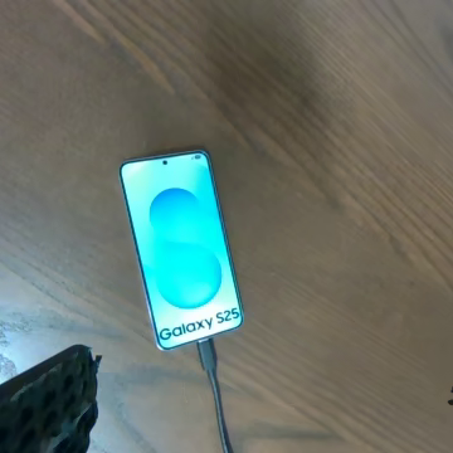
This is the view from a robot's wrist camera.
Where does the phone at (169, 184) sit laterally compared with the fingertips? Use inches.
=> 3.3 to the left
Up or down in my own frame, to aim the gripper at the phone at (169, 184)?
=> down
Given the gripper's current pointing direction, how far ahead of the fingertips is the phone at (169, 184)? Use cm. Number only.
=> 22.3
